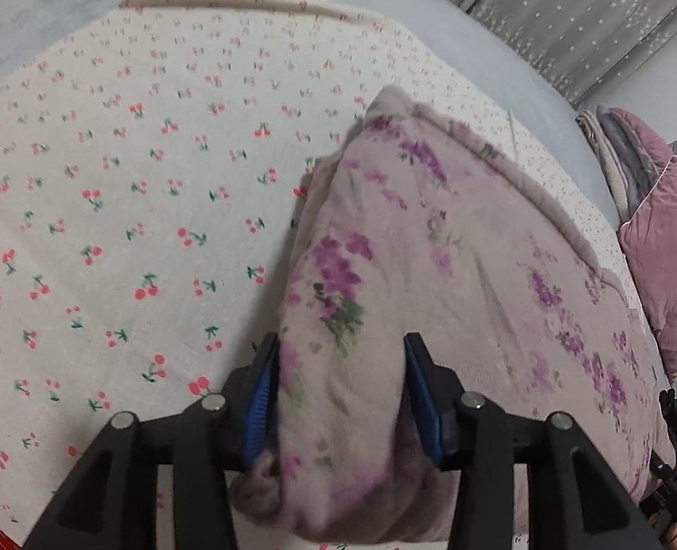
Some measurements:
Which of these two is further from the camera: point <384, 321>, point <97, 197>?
point <97, 197>

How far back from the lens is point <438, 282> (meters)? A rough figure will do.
0.14

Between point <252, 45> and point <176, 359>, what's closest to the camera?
point <176, 359>

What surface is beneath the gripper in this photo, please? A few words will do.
A cherry-print sheet, seemingly on a bed

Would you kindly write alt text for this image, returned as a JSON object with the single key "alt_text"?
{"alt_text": "A two-fingered black gripper at a folded purple-flowered cloth on a cherry-patterned sheet"}

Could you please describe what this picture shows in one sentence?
A black gripper with blue inner pads is positioned around a fold of soft greyish fabric with purple flowers, which lies on a pale sheet printed with red cherries.

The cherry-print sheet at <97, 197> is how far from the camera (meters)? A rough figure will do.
0.14

